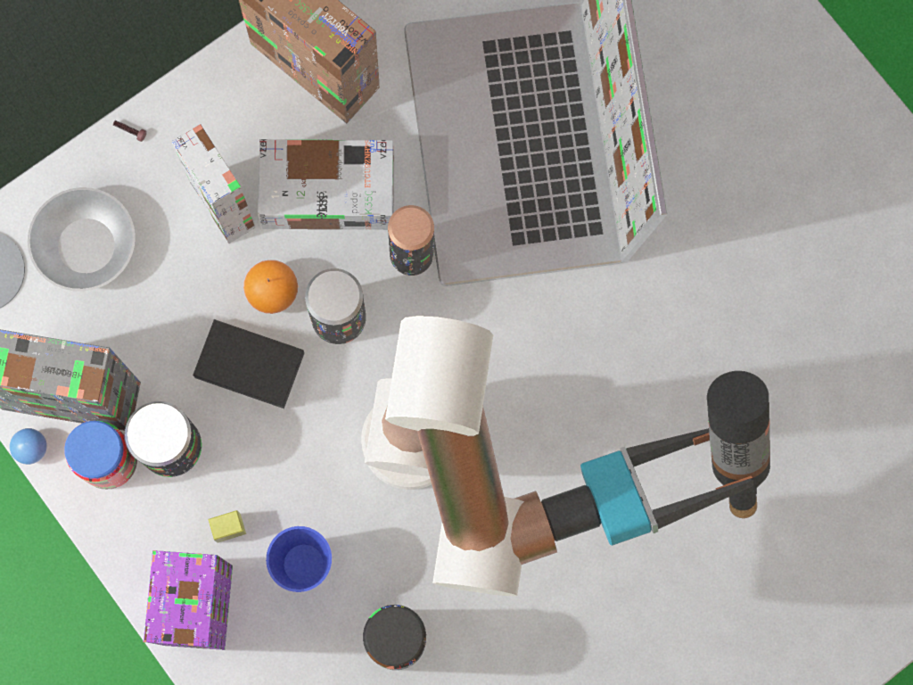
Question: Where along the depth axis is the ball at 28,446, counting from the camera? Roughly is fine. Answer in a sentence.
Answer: It's roughly 2.0 m from the lens.

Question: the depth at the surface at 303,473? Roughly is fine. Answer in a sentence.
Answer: Its depth is about 2.1 m.

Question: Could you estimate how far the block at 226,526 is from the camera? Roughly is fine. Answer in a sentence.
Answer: The camera is 2.0 m from the block at 226,526.

